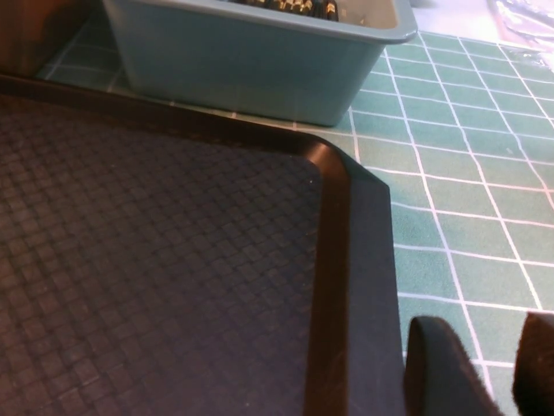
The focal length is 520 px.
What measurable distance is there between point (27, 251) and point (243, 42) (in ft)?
0.612

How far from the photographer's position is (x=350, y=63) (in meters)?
0.358

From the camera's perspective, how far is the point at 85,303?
0.830ft

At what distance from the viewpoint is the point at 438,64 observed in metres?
0.530

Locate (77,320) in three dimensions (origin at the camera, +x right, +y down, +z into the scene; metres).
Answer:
(-0.092, 0.052, 0.246)

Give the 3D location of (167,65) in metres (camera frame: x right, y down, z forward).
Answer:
(-0.078, -0.102, 0.378)

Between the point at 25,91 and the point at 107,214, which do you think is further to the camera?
the point at 25,91

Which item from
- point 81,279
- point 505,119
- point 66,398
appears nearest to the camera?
point 66,398

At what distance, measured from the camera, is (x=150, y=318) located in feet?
0.825

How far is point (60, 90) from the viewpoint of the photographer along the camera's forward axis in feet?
1.231

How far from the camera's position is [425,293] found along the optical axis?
11.65 inches

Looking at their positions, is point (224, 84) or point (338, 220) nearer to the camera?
point (338, 220)

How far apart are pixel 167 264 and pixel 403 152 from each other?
0.696 ft

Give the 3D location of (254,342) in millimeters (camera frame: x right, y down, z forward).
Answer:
(-11, 64, 249)

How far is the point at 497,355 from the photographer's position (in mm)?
270

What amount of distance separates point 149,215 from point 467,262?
0.194 meters

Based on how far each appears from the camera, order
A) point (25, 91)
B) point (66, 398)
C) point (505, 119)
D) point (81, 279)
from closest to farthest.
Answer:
point (66, 398) → point (81, 279) → point (25, 91) → point (505, 119)

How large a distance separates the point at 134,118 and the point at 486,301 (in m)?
0.261

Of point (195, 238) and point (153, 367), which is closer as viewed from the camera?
point (153, 367)

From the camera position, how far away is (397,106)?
457 millimetres

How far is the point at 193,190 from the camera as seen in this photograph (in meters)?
0.326

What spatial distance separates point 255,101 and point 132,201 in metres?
0.136

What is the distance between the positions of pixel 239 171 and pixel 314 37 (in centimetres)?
9.9
